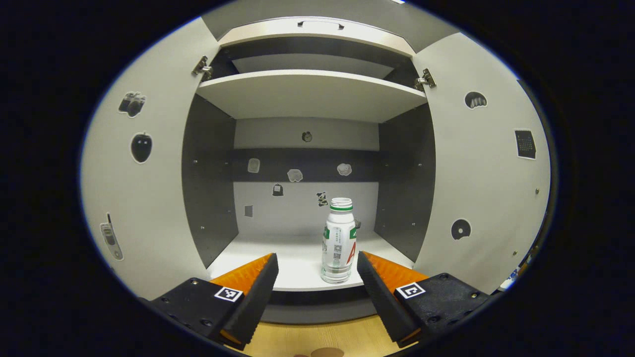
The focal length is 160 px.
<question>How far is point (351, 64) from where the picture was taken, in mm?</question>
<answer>339mm</answer>
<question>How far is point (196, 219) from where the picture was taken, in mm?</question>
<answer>247mm</answer>
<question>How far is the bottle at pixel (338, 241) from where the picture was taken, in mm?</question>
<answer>243mm</answer>
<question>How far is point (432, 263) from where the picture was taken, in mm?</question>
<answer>213mm</answer>
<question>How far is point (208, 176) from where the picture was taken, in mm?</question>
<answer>309mm</answer>
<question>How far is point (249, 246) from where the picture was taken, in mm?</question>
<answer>403mm</answer>
